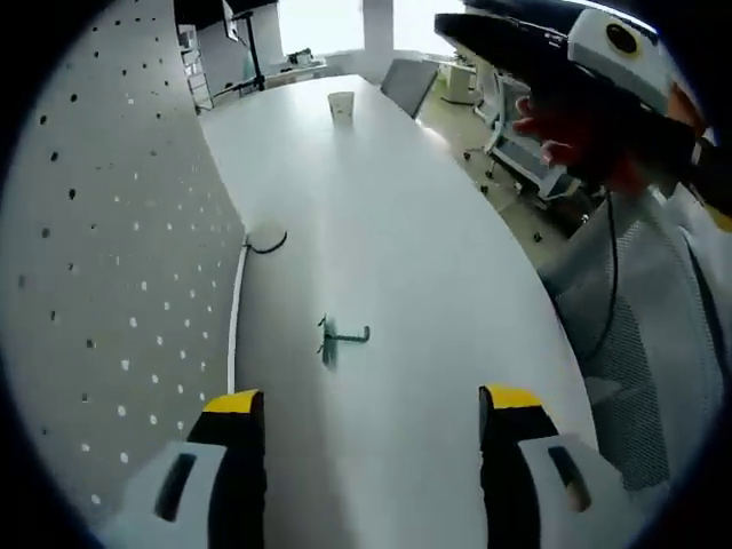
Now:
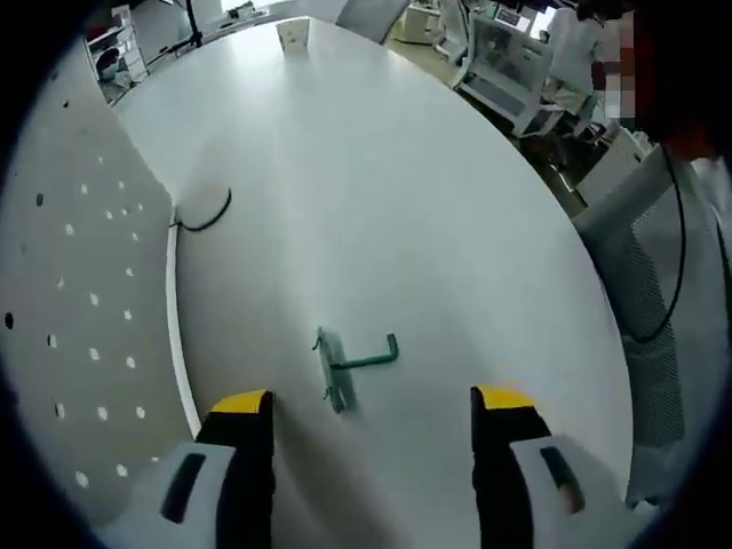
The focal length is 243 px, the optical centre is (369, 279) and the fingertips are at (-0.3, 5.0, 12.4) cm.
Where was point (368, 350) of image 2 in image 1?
[351, 332]
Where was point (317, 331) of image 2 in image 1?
[323, 315]
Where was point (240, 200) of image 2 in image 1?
[293, 237]
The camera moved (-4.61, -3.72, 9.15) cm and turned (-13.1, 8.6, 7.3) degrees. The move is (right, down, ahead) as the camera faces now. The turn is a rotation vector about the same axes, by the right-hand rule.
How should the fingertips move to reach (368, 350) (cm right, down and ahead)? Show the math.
Match in image 1: (351, 332)
Lens distortion: small
With the camera's turn undone = (351, 332) rotated by (13.1, -8.6, -7.3) degrees = (318, 280)
Disparity in y = 280 - 350 = -70 px
Pixels from centre = 280 - 279 = 1 px
Depth = (focal length * move down - pixels from centre * move ahead) / disparity = (243 * (-3.72) - 1 * 9.15) / (-70) = (-903.96 - 9.15) / (-70) = -913.11 / (-70) = 13.0 cm
Right of the camera = (x - centre x) * depth / focal length = (368 - 369) * 13.0 / 243 = -0.1 cm
Down from the camera = (y - centre y) * depth / focal length = (350 - 279) * 13.0 / 243 = 3.8 cm
Offset = (right, down, depth) - fingertips = (-0.1, 3.8, 13.0) - (-0.3, 5.0, 12.4) = (0.2, -1.2, 0.6) cm
Between the fingers? maybe
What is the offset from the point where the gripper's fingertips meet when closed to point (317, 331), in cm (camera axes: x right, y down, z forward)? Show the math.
Match in image 1: (323, 315)
Lens distortion: small
With the camera's turn undone = (323, 315) rotated by (13.1, -8.6, -7.3) degrees = (286, 268)
Disparity in y = 268 - 331 = -63 px
Pixels from centre = 268 - 279 = -11 px
Depth = (focal length * move down - pixels from centre * move ahead) / disparity = (243 * (-3.72) - (-11) * 9.15) / (-63) = (-903.96 - (-100.65)) / (-63) = -803.31 / (-63) = 12.8 cm
Right of the camera = (x - centre x) * depth / focal length = (317 - 369) * 12.8 / 243 = -2.7 cm
Down from the camera = (y - centre y) * depth / focal length = (331 - 279) * 12.8 / 243 = 2.7 cm
Offset = (right, down, depth) - fingertips = (-2.7, 2.7, 12.8) - (-0.3, 5.0, 12.4) = (-2.4, -2.3, 0.4) cm
Between the fingers? no
